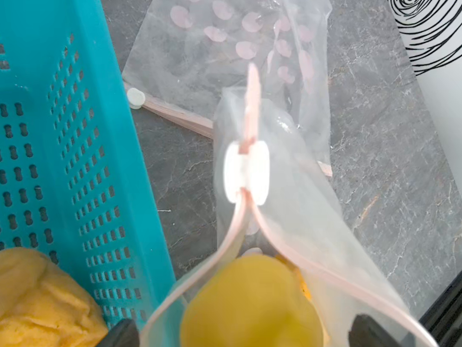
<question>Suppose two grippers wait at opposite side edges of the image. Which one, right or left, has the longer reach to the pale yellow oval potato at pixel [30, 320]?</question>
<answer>Right</answer>
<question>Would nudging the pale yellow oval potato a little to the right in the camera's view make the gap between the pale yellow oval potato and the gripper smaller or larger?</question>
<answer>Smaller</answer>
